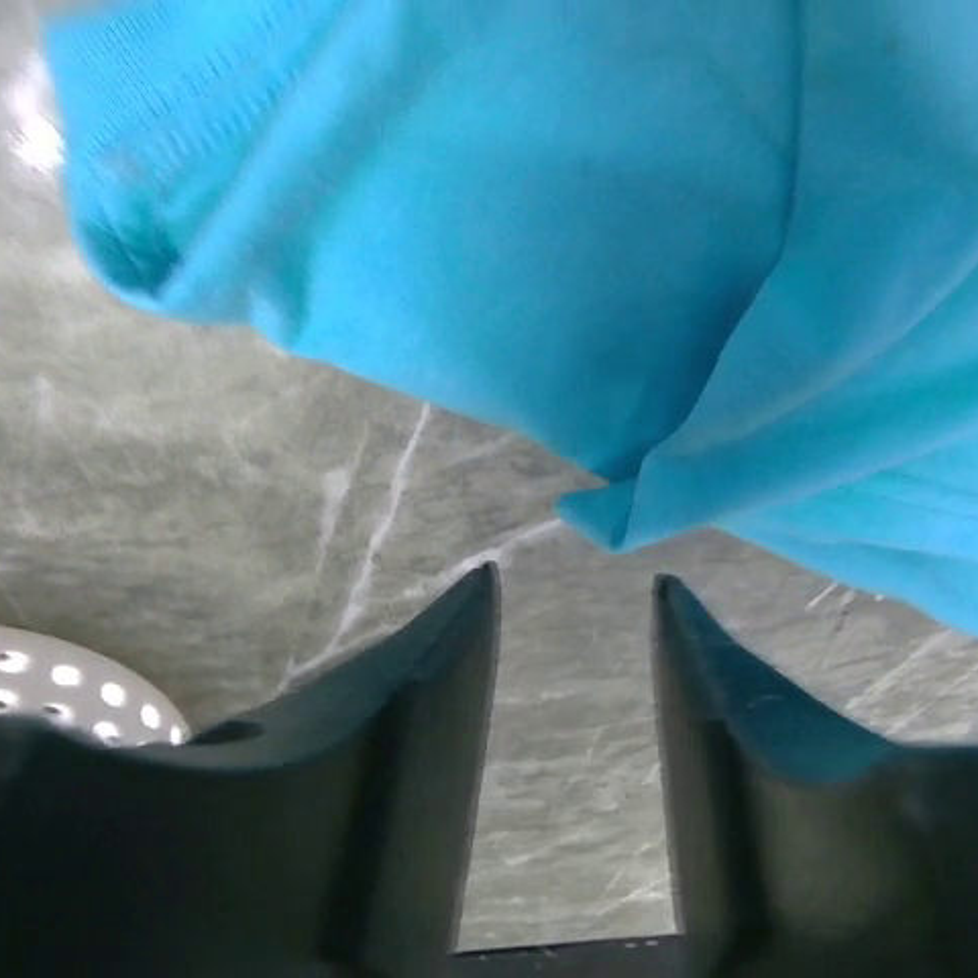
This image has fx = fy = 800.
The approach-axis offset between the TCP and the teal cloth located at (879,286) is 1.9 in.
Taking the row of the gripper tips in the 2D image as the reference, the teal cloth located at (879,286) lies above it.
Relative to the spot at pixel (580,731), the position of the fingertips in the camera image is higher.
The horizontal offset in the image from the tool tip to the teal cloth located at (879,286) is 2.3 in to the right.
